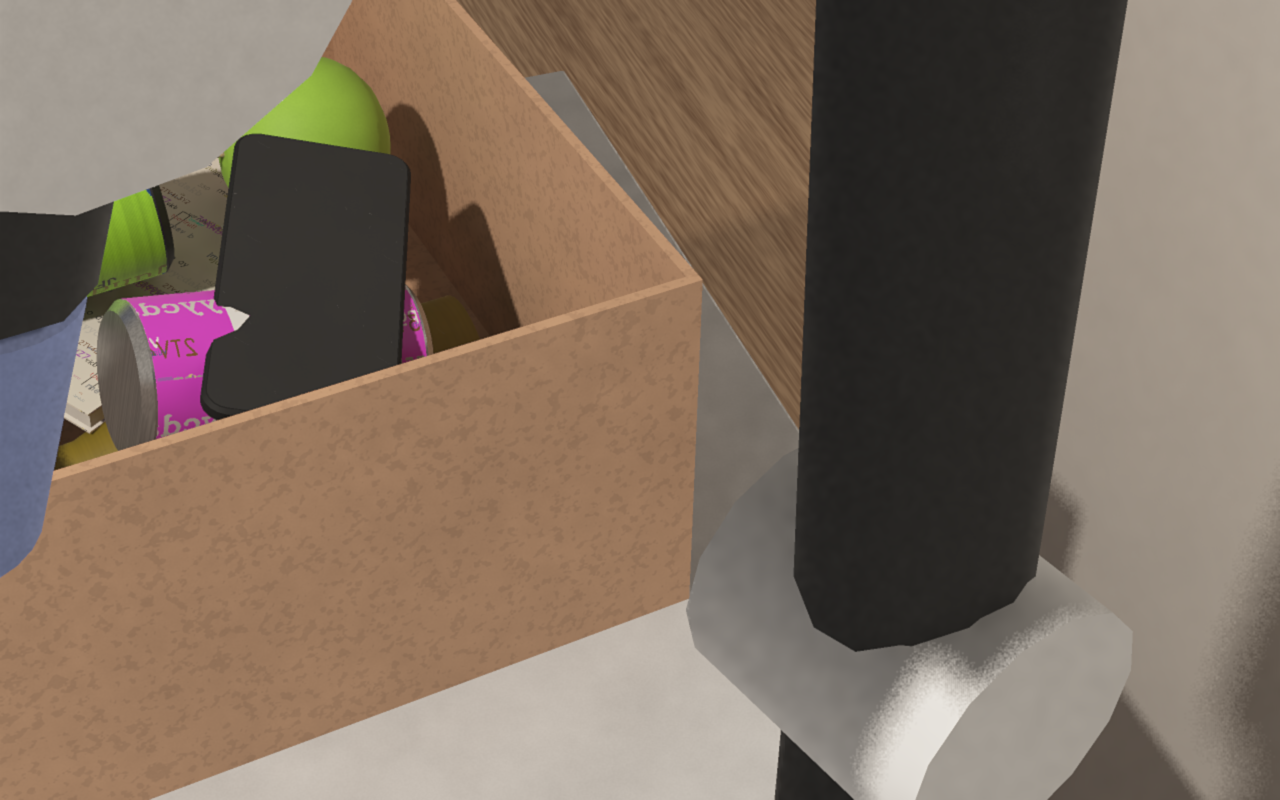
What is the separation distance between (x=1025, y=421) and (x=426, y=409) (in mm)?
289

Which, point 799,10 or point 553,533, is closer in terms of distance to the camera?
point 553,533

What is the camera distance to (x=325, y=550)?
73.1 cm

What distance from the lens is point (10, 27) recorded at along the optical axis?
0.243 metres

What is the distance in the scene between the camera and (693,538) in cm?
87.8

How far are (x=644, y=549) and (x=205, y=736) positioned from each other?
18.8cm

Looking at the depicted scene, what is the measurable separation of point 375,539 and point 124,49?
0.496 meters

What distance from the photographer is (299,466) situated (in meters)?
0.701

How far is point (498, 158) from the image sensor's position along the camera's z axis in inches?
35.01

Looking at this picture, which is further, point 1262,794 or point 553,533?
point 1262,794

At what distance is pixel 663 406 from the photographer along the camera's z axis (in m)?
0.771

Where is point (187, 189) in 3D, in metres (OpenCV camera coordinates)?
(-0.216, -0.101, 0.958)

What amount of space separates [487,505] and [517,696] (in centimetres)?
9.5

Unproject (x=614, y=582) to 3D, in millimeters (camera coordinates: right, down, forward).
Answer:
(-10, 75, 821)

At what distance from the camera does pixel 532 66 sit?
2348 millimetres

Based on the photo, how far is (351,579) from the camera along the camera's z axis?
0.747 metres

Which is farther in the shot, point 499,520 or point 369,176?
point 369,176
